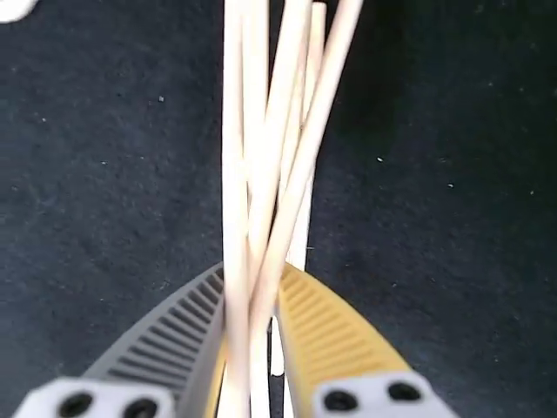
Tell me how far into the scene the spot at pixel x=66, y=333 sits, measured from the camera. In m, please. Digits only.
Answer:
0.19
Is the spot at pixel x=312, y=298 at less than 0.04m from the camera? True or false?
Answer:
False
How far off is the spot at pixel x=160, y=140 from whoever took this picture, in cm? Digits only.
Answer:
15
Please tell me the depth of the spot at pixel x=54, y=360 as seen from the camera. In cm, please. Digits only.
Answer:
19
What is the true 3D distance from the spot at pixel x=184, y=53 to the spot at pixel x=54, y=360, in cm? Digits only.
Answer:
16
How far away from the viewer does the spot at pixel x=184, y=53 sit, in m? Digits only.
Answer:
0.13
